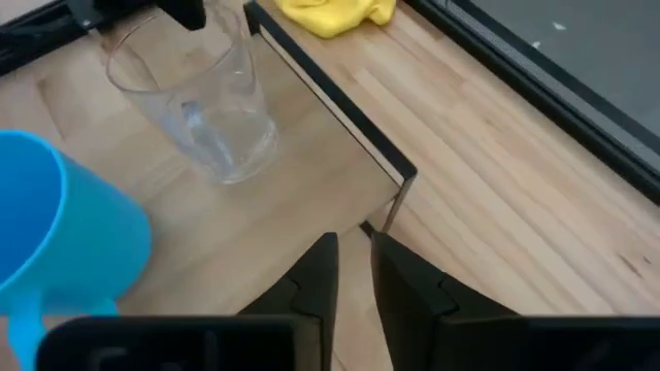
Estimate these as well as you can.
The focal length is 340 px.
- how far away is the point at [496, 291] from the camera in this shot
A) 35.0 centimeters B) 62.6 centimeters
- A) 35.0 centimeters
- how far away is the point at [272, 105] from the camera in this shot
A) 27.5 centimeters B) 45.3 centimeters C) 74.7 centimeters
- A) 27.5 centimeters
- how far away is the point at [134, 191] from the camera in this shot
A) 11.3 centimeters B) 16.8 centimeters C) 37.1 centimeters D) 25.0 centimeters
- D) 25.0 centimeters
